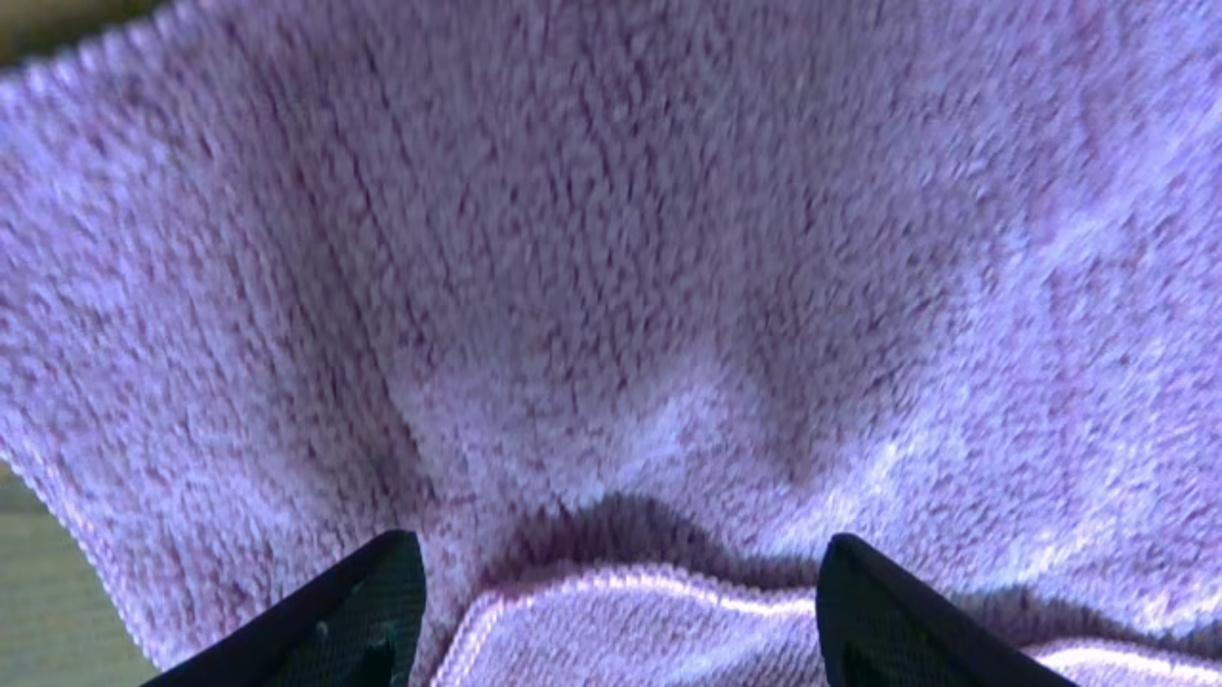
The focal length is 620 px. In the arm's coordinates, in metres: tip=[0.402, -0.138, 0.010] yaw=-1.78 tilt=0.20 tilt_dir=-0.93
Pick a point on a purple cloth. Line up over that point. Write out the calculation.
Purple cloth: pixel (631, 289)
Spot straight below the gripper: (596, 496)
Offset right in the picture ~ 0.005 m
Offset up in the picture ~ 0.039 m
Picture right, in the arm's axes = (cos(yaw), sin(yaw)) = (cos(-1.78), sin(-1.78)) = (-0.208, -0.978)
Picture up, in the arm's axes = (-sin(yaw), cos(yaw)) = (0.978, -0.208)
Move = offset right * picture right + offset up * picture up = 0.005 * (-0.208, -0.978) + 0.039 * (0.978, -0.208) = (0.037, -0.013) m
Goal = tip + move = (0.402, -0.138) + (0.037, -0.013) = (0.439, -0.151) m
Distance to move = sqrt(0.037**2 + (-0.013)**2) = 0.039 m
Lined up before moving (within 0.02 m)? 0.039 >= 0.02, so no
